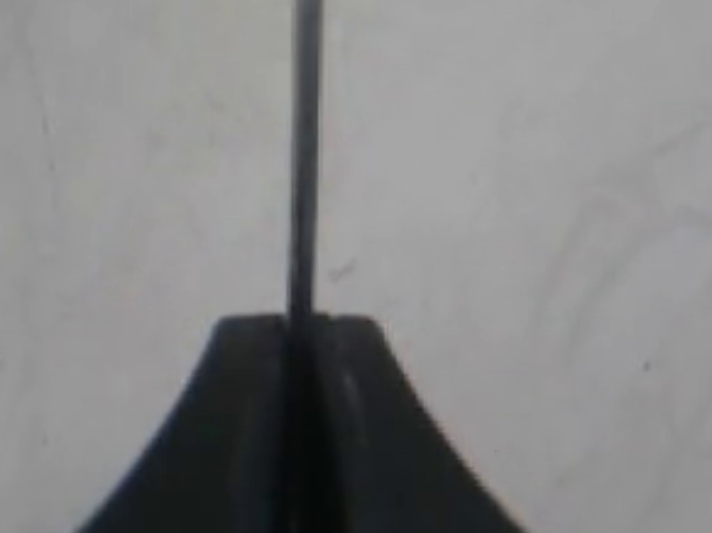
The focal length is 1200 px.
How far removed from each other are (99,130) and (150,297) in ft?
0.087

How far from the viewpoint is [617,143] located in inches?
6.25

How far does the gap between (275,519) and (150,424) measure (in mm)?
100

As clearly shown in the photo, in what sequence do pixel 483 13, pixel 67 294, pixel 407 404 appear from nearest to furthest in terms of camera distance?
pixel 407 404
pixel 483 13
pixel 67 294

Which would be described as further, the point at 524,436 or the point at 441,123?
the point at 524,436

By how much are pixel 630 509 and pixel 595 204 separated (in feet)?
0.160

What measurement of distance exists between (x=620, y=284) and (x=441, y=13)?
0.045 m

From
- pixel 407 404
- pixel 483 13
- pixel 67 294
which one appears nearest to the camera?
pixel 407 404

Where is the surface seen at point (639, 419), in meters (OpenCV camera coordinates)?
(0.040, 0.021, 0.178)

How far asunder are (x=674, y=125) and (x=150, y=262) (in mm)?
75

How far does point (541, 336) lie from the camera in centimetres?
17.3

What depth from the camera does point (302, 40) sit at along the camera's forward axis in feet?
0.511

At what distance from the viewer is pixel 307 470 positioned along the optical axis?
10.9 centimetres

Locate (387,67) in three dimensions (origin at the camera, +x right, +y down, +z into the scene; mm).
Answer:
(4, -26, 157)

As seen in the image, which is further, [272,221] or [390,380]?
[272,221]

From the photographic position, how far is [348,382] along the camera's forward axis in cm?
10.3

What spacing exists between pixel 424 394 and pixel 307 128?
44 millimetres

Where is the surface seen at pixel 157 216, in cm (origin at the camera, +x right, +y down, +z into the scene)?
(-2.8, -0.7, 17.0)

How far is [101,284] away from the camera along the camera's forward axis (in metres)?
0.176

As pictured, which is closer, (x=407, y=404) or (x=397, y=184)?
(x=407, y=404)

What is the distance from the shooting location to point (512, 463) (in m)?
0.184

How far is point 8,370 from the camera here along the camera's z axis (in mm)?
185

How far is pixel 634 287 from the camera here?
16.8 cm
